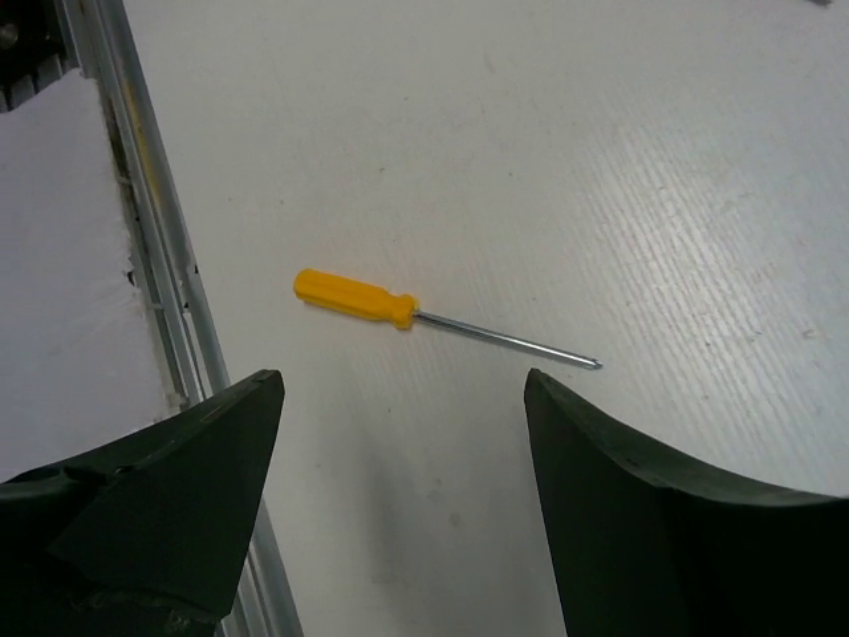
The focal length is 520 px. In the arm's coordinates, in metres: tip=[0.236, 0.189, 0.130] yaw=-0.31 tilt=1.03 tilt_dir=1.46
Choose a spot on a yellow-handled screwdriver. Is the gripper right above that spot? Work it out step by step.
Yellow-handled screwdriver: at (352, 297)
Spot straight below the gripper: (484, 384)
Offset right in the picture ≈ -0.068 m
Offset up in the picture ≈ 0.044 m
Picture right, in the arm's axes = (cos(yaw), sin(yaw)) = (cos(-0.31), sin(-0.31)) = (0.952, -0.305)
Picture up, in the arm's axes = (-sin(yaw), cos(yaw)) = (0.305, 0.952)
Move = offset right × picture right + offset up × picture up = -0.068 × (0.952, -0.305) + 0.044 × (0.305, 0.952) = (-0.051, 0.063) m
Target = tip + move = (0.236, 0.189) + (-0.051, 0.063) = (0.185, 0.252) m
Length of the move = √((-0.051)² + 0.063²) = 0.081 m
Lined up (within 0.02 m)? 0.081 ≥ 0.02, so no
